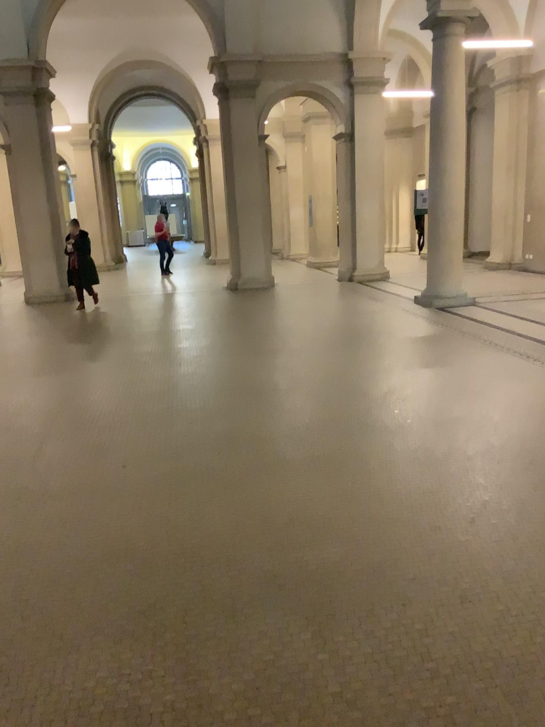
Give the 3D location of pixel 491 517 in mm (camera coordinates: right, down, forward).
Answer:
(1108, 813, 3031)

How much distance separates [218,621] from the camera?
92.5 inches

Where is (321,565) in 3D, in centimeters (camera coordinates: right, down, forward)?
(22, 94, 270)

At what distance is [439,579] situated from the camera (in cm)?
254

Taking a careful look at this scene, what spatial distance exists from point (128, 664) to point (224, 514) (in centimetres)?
112

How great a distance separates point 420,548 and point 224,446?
173cm

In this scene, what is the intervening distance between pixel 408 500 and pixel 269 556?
2.94ft

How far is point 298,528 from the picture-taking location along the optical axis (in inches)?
119

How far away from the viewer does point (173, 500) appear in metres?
3.40

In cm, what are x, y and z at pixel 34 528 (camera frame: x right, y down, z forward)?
(-124, 90, 315)

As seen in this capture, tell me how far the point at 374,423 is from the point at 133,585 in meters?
2.32

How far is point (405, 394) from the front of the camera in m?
4.98

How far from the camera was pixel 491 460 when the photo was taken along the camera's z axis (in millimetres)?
3699

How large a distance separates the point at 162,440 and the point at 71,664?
7.21 ft

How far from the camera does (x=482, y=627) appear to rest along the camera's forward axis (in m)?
2.25

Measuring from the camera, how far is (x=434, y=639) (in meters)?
2.20

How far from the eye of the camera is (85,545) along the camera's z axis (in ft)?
9.68

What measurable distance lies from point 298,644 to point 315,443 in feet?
6.52
